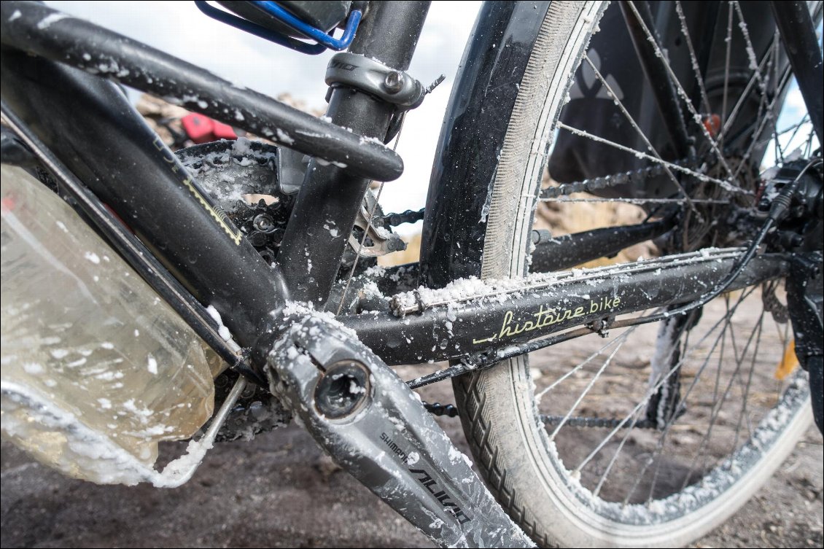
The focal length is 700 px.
Query: How much is the width of the crankset at 382,433? Give it in centimeters.
Result: 4.7 cm
Query: how long is the seat post clamp at 375,80
Give it in centimeters.
Result: 4.6 cm
Query: If you stretched a string from the crankset at 382,433 straight to the seat post clamp at 375,80, how long would it be? Give it in centimeters.
Result: 16.1 cm
Query: Say the depth of the frame logo decal at 550,317. Give it in centimeters.
Result: 38.0 cm
